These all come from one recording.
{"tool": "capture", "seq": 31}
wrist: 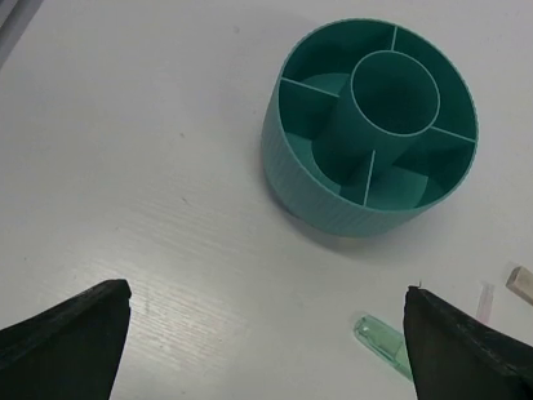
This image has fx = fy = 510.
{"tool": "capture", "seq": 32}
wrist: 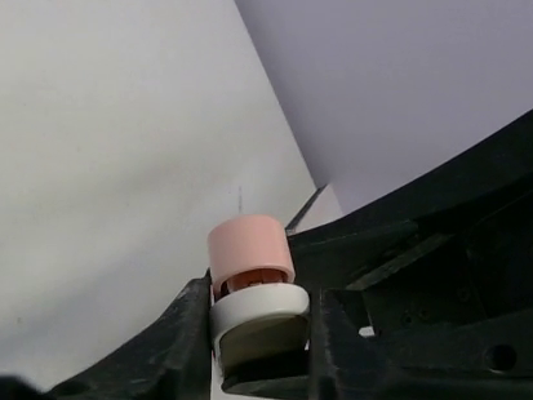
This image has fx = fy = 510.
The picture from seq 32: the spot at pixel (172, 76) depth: 568 millimetres.
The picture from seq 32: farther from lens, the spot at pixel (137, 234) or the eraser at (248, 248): The spot at pixel (137, 234).
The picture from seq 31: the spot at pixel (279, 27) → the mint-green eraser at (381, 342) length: 292 millimetres.
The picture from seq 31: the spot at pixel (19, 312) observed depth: 358 millimetres.
